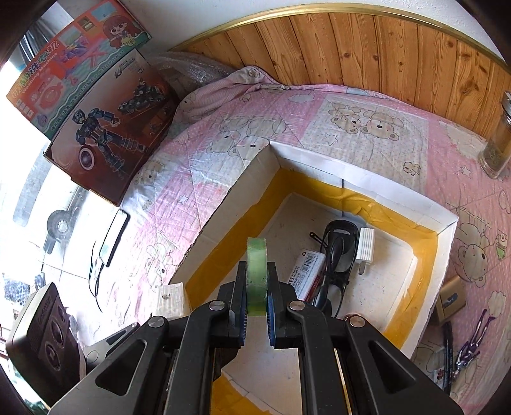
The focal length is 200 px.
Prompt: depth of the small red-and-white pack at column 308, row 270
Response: About 9.2 in

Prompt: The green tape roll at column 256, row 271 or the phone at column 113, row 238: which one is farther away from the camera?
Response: The phone

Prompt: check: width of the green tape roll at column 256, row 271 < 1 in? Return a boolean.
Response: True

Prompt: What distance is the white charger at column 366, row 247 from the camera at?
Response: About 8.3 in

